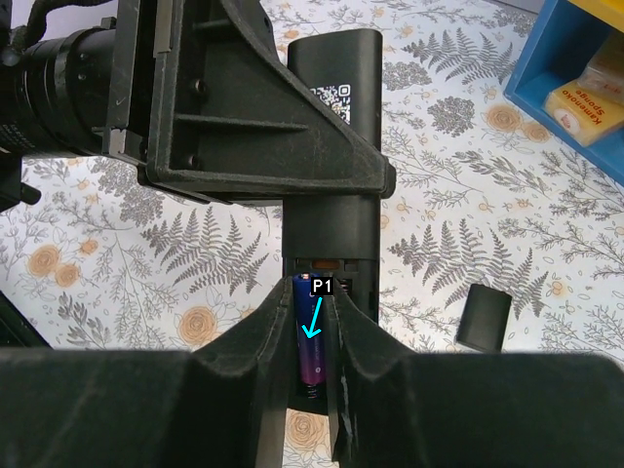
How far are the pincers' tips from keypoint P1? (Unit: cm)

2.1

